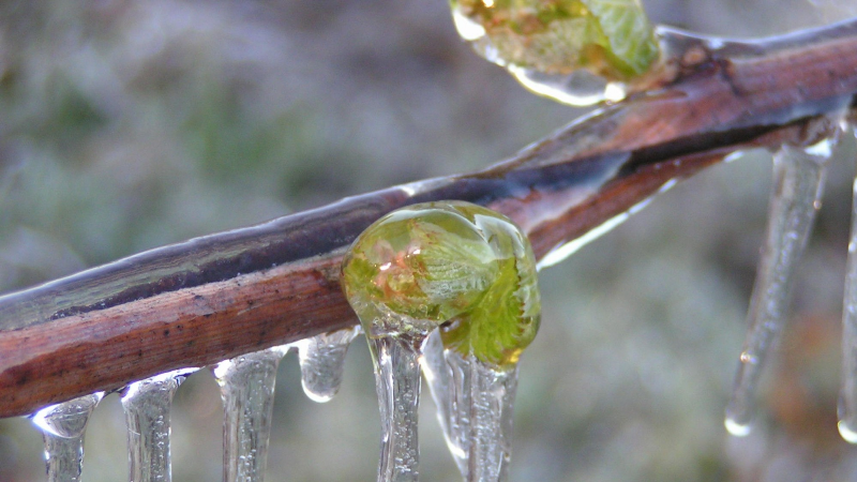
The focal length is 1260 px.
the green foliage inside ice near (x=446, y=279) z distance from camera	10.1 centimeters
